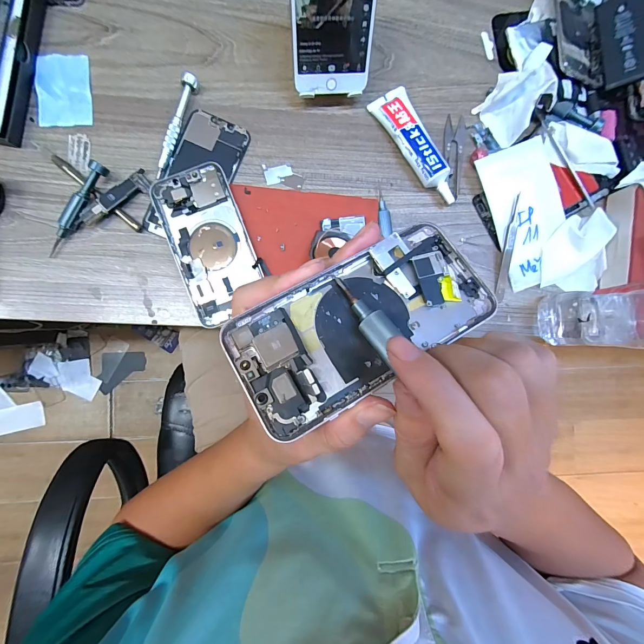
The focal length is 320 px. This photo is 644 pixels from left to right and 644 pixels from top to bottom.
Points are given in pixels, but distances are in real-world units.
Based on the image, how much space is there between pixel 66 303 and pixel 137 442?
2.970ft

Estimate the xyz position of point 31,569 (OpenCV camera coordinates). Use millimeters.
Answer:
(-354, 301, 389)

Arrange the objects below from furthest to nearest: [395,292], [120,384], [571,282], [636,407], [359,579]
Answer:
[636,407], [120,384], [571,282], [359,579], [395,292]

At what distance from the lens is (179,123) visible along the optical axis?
33.5cm

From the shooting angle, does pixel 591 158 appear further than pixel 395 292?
Yes

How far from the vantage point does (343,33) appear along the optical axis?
0.973 ft

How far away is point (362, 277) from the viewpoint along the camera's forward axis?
190 mm

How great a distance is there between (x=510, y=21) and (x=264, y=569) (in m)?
0.598

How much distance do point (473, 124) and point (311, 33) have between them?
20.0cm

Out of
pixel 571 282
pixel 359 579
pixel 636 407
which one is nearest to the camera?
pixel 359 579

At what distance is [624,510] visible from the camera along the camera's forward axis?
3.718ft

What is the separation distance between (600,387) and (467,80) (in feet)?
4.061

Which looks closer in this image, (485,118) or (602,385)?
(485,118)

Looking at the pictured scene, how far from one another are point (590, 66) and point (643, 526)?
1.574 meters

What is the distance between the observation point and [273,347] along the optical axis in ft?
0.552

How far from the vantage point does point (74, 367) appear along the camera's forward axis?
101.6 centimetres

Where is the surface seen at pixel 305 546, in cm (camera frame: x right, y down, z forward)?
(-1.2, 16.8, 23.9)

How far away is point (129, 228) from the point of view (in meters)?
0.339

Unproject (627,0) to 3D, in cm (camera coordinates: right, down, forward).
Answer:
(33.2, -34.9, 34.6)

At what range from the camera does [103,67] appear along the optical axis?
33.6 cm

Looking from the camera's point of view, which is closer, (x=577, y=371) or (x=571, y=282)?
(x=571, y=282)

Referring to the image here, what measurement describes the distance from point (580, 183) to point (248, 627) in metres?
0.499

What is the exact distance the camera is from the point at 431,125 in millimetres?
363
